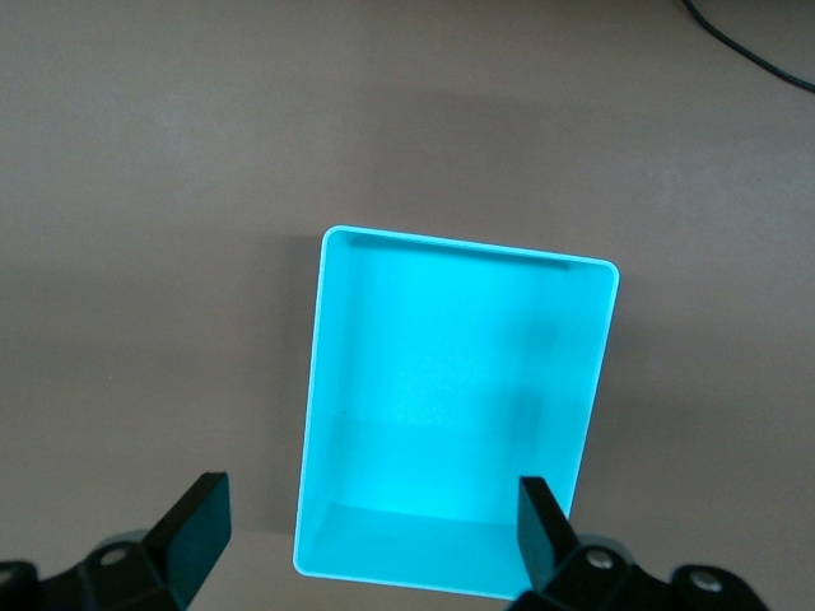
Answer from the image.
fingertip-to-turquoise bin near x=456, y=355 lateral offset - right 2.4 inches
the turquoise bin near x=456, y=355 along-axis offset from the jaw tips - 13.1 inches
